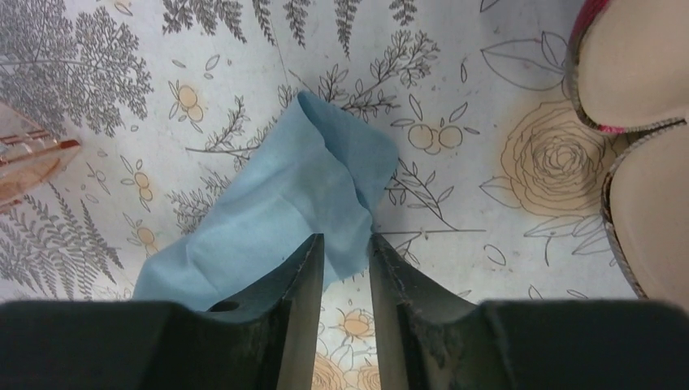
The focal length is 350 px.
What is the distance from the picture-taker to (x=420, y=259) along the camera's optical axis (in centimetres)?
14.8

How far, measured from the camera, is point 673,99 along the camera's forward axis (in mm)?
99

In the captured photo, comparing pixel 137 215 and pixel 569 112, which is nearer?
pixel 569 112

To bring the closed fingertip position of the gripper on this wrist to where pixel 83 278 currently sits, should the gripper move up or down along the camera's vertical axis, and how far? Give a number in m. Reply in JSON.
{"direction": "down", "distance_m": 0.038}

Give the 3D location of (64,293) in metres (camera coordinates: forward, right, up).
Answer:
(0.264, -0.215, -0.072)

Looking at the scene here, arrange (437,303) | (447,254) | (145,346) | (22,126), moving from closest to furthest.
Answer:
(145,346) → (437,303) → (447,254) → (22,126)

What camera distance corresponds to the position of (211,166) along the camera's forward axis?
0.167 meters

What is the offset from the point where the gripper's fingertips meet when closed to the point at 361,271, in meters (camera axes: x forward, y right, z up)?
(0.009, 0.007, -0.014)

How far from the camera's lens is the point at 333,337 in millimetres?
183

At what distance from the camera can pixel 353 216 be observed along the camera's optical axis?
144mm

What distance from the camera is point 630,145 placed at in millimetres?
107

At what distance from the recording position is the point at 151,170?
0.182m

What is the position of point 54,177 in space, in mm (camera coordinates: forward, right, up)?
(212, -179, 13)

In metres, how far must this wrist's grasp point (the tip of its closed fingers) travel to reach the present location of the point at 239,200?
0.049

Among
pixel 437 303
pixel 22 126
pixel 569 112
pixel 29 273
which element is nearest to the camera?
pixel 437 303

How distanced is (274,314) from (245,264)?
93mm

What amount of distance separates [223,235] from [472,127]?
4.28 inches

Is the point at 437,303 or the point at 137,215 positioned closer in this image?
the point at 437,303

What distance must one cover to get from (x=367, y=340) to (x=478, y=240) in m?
0.080

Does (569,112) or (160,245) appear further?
(160,245)

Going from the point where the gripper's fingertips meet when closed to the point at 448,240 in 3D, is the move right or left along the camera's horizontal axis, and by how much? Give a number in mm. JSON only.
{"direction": "right", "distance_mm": 41}

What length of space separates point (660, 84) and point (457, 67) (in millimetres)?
56

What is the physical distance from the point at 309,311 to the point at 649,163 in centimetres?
10.6

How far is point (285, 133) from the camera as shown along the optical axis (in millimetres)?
139

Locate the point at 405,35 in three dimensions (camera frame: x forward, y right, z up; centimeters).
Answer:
(11.7, 1.9, 5.5)

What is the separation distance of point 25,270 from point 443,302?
33.5cm

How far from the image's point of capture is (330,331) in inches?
7.19
